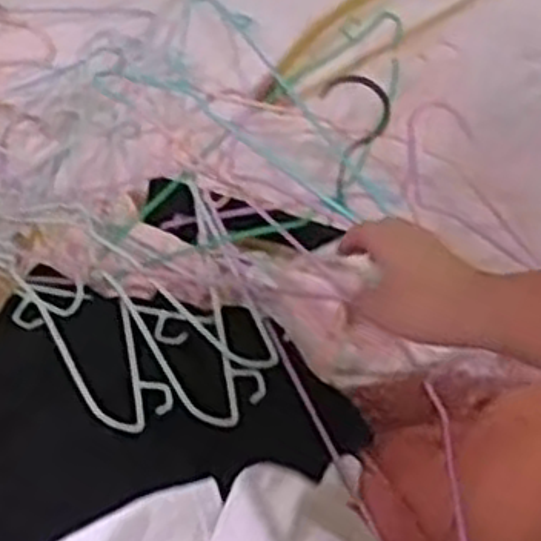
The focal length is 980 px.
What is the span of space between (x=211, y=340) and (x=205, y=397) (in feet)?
0.20

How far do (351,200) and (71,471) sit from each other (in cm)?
33.7

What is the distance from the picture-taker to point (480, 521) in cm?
78.6

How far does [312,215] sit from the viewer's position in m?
0.89

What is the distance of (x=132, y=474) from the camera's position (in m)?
0.69

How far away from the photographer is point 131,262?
0.85m

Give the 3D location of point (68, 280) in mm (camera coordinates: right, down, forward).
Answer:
(-186, 9, 890)

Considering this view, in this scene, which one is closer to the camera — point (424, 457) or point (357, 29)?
point (424, 457)

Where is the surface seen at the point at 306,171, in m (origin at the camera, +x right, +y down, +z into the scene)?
(0.034, -0.096, 0.959)

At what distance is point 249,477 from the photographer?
651 millimetres

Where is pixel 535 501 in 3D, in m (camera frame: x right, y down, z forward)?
(0.203, 0.179, 0.796)

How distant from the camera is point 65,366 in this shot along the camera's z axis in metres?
0.77

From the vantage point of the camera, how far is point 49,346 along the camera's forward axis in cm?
79.4

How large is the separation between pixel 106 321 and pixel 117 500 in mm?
200

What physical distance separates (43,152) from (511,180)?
45.8 centimetres

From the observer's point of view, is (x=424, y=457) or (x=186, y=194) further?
(x=186, y=194)

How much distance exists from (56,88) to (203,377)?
1.233 feet

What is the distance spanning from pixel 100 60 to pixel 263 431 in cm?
43.7

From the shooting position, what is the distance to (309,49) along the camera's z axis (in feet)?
3.30

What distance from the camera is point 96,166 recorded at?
98.5 centimetres
